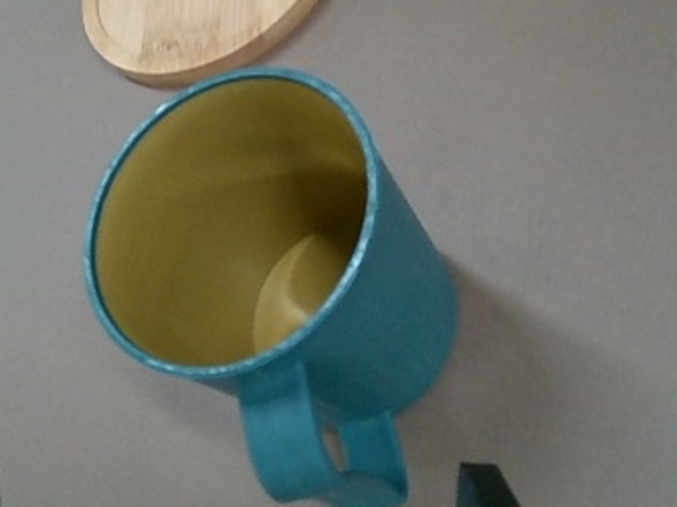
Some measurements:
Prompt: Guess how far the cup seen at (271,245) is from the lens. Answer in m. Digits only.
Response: 0.27

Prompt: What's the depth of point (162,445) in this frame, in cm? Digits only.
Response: 28

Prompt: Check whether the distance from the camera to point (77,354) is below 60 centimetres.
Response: yep

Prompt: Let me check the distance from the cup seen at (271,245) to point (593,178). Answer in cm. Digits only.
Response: 11

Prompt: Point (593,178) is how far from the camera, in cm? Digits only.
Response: 26

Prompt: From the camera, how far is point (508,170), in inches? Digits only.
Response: 11

